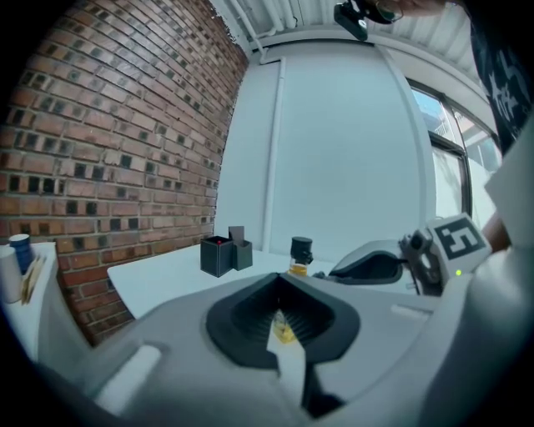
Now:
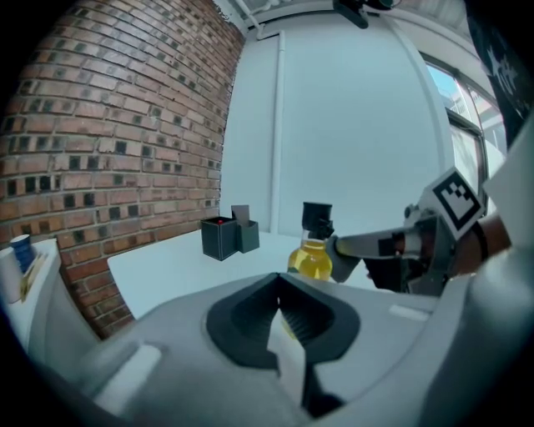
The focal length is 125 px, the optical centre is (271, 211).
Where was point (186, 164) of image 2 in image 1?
[186, 182]
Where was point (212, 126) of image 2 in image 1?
[212, 146]
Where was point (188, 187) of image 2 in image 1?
[186, 204]
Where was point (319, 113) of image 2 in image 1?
[311, 142]
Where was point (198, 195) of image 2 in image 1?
[195, 212]
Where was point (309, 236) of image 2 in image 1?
[296, 262]
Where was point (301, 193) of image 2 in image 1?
[293, 217]
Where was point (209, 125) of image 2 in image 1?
[209, 146]
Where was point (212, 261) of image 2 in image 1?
[209, 277]
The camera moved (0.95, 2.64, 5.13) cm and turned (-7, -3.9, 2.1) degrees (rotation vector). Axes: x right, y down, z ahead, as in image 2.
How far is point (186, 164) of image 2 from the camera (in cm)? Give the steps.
In image 1: (186, 182)
Lens distortion: too large to triangulate
Estimated depth ≈ 53.2 cm
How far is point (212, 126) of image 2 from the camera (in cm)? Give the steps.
In image 1: (212, 146)
Lens distortion: too large to triangulate
Estimated depth ≈ 61.9 cm
